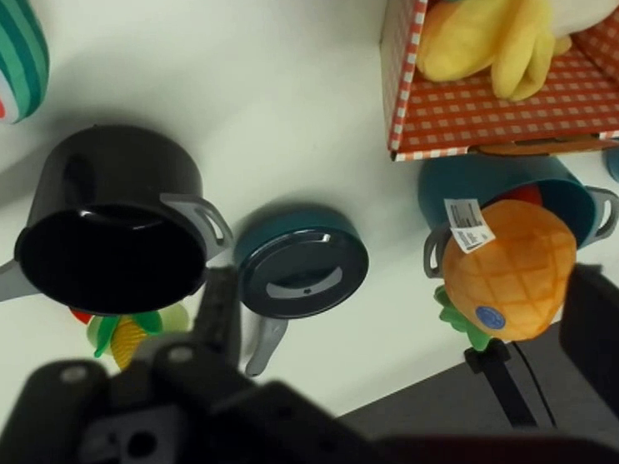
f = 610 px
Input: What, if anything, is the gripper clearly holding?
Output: Nothing that can be seen
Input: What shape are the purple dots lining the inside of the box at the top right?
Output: It's red-and-white checked, not purple-dotted
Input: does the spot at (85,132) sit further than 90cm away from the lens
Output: No
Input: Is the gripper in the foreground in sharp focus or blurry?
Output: Blurry
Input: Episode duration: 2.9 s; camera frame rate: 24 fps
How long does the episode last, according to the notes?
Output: 2.9 s
